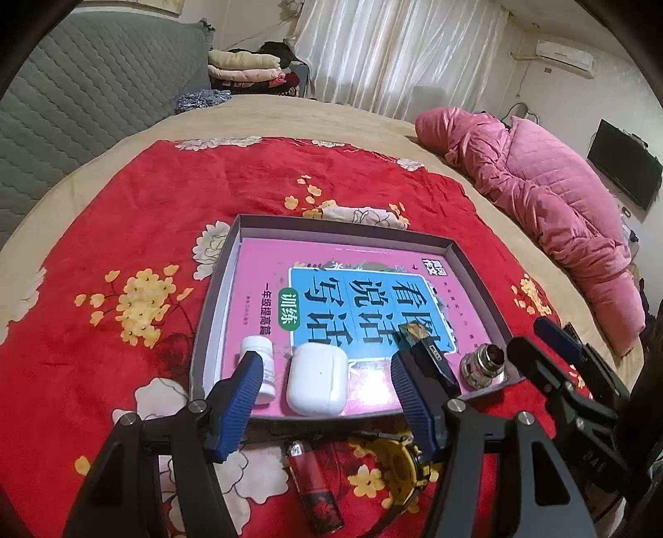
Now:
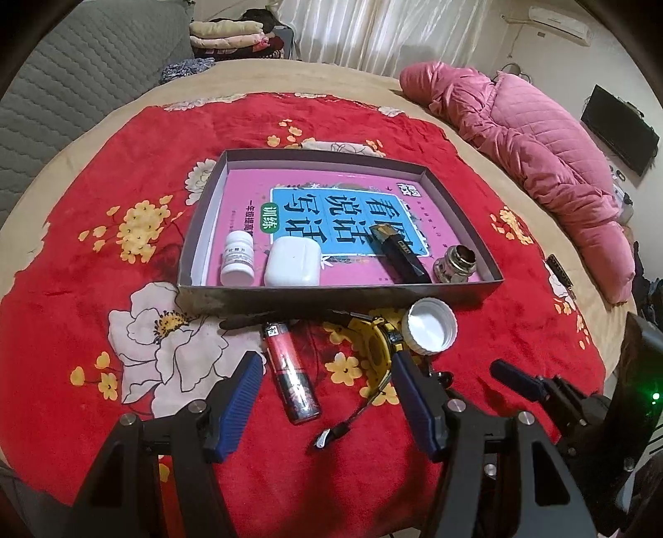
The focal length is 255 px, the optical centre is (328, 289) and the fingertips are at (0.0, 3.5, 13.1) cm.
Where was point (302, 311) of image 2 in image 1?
[327, 430]
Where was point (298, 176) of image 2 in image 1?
[318, 252]
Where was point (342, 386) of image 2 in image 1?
[364, 499]
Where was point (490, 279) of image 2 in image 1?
[516, 377]
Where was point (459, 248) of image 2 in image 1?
[490, 348]
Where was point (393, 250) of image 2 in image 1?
[423, 354]
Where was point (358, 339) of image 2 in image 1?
[383, 452]
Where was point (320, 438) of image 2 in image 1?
out of view
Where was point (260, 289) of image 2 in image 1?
[285, 419]
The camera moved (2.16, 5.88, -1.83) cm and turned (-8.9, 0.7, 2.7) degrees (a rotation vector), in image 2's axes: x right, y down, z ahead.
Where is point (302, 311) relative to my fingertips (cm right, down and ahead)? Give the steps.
Same point in image 1: (327, 430)
Lens distortion: too large to triangulate
Depth ≈ 19.7 cm
Right of the camera = (x − centre x) × depth ÷ focal length = (302 − 328) × 19.7 ÷ 255 = -2.0 cm
Down from the camera = (y − centre y) × depth ÷ focal length = (311 − 289) × 19.7 ÷ 255 = 1.7 cm
From the fingertips = (right, down, depth) − fingertips = (-2.0, 1.7, 19.7) − (0.0, 3.5, 13.1) = (-2.0, -1.8, 6.6) cm
Between the fingers? no
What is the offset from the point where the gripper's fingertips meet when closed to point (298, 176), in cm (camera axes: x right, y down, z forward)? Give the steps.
Same point in image 1: (318, 252)
Lens distortion: too large to triangulate
Depth ≈ 31.0 cm
Right of the camera ≈ -4.0 cm
Down from the camera ≈ -14.8 cm
From the fingertips = (right, down, depth) − fingertips = (-4.0, -14.8, 31.0) − (0.0, 3.5, 13.1) = (-4.0, -18.3, 17.9) cm
Between the fingers? no
